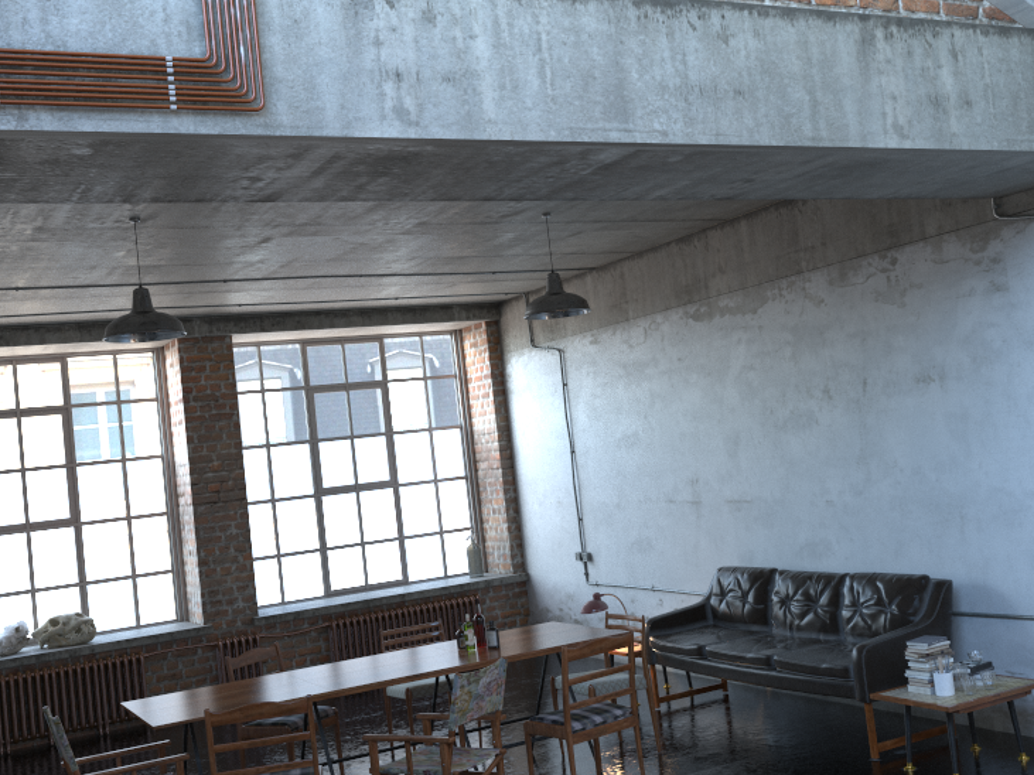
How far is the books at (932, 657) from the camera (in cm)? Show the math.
Opposite edges: (905, 658), (954, 657)
Actual span: about 29.5 cm
Apparent span = sqrt((954 - 905)^2 + (658 - 657)^2) = 49 px
Focal length: about 1250 px
Depth = focal length * actual span / apparent span = 1250 * 29.5 / 49 = 752.6 cm
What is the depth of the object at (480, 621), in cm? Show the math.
Opposite edges: (477, 595), (483, 647)
Actual span: about 34.8 cm
Apparent span = sqrt((483 - 477)^2 + (647 - 595)^2) = 52 px
Depth = focal length * actual span / apparent span = 1250 * 34.8 / 52 = 836.5 cm
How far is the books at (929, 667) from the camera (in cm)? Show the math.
Opposite edges: (907, 667), (950, 667)
Actual span: about 26.5 cm
Apparent span = 950 - 907 = 43 px
Depth = focal length * actual span / apparent span = 1250 * 26.5 / 43 = 770.3 cm
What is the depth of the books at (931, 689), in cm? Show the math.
Opposite edges: (905, 688), (954, 686)
Actual span: about 29.7 cm
Apparent span = sqrt((954 - 905)^2 + (688 - 686)^2) = 49 px
Depth = focal length * actual span / apparent span = 1250 * 29.7 / 49 = 757.7 cm
